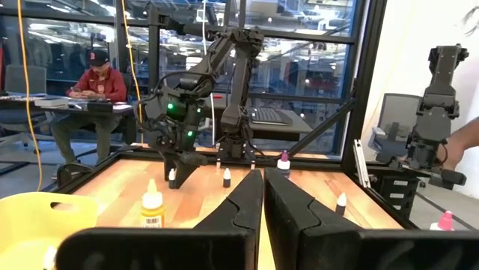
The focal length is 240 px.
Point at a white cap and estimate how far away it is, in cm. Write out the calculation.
Pixel: (153, 196)
Opposite edges: (152, 179), (152, 208)
Span in the image = 208 - 179 = 29 px
True span ≈ 4.2 cm
Distance = focal length × true span / span in the image = 240 × 4.2 / 29 = 34.8 cm
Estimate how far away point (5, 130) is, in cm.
319.1
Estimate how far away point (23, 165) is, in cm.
264.9
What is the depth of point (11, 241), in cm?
35.7
